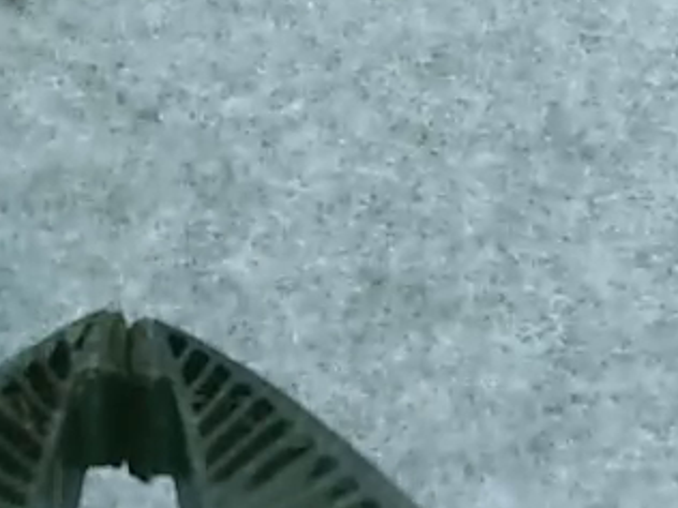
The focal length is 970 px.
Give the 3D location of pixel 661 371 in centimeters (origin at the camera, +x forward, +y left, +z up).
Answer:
(18.4, -5.7, -2.1)

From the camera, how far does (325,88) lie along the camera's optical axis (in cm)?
18.1

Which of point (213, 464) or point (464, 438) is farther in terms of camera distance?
point (464, 438)

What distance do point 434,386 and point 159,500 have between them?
0.165ft

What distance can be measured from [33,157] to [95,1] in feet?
0.108

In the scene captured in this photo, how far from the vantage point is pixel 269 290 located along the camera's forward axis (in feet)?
0.556

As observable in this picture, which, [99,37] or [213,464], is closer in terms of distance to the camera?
[213,464]

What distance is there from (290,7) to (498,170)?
0.050 metres

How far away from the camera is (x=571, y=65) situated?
196 mm

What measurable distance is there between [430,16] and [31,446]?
12.4cm

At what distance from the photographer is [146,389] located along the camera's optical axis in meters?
0.112

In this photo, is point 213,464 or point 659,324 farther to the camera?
point 659,324

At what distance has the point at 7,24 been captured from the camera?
168mm

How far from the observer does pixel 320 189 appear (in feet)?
0.577

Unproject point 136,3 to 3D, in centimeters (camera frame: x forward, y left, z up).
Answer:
(17.6, 3.8, 4.7)

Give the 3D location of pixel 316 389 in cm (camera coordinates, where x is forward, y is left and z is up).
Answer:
(16.8, 0.4, -2.3)

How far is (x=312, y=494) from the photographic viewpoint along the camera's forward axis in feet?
0.311

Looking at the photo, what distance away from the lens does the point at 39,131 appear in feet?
0.542

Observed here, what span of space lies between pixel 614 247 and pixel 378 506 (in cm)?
10.8

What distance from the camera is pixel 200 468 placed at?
9.7 cm
